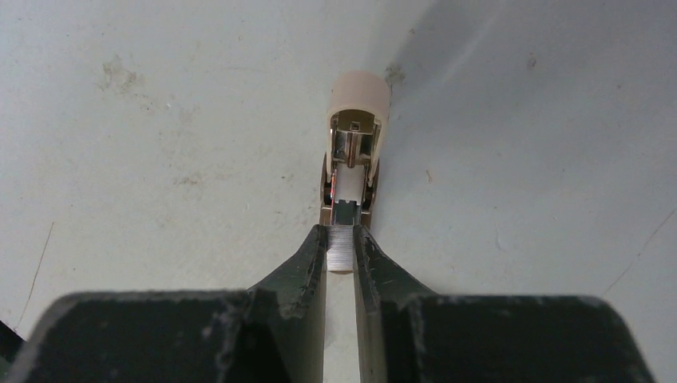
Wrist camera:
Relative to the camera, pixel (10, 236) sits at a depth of 8in.
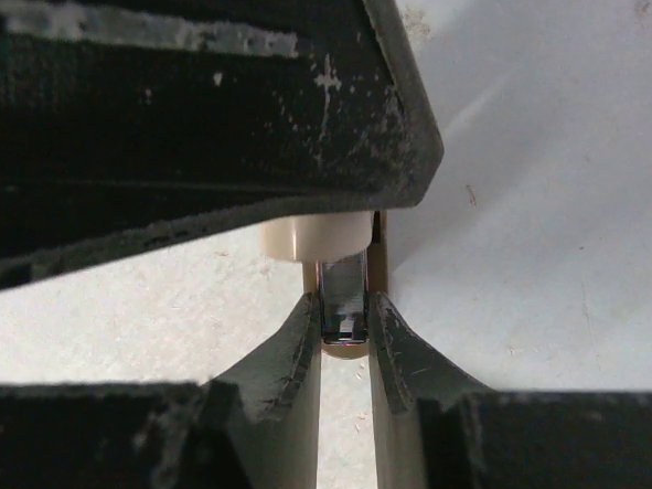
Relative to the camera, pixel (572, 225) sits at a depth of 6in.
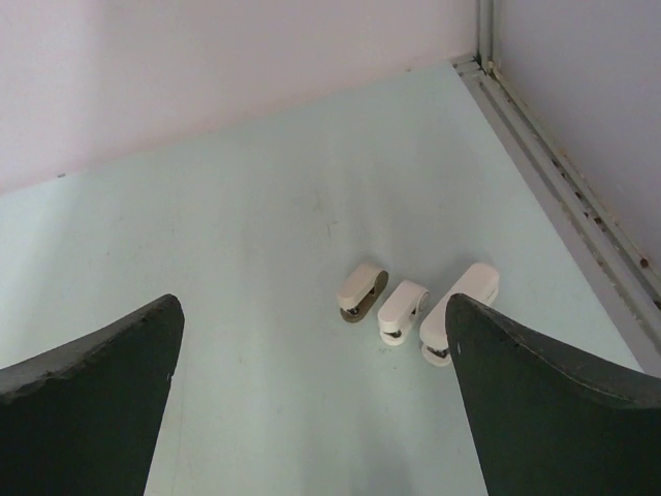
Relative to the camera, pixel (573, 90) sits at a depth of 21in.
